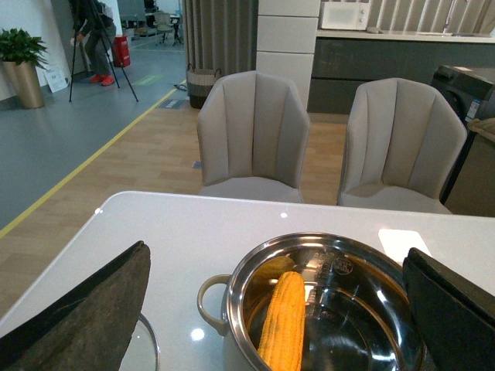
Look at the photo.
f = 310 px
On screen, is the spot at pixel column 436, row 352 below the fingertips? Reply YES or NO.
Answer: YES.
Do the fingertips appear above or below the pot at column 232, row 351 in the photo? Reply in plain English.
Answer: The fingertips appear above the pot at column 232, row 351 in the photo.
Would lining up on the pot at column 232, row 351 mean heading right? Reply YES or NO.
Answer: NO.
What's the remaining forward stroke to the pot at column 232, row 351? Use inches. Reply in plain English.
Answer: In the gripper's forward direction, the gap from the tips to the pot at column 232, row 351 measures 4.8 inches.
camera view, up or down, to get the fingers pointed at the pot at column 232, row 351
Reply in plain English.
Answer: In the camera picture, the vertical way to aim at the pot at column 232, row 351 is down.
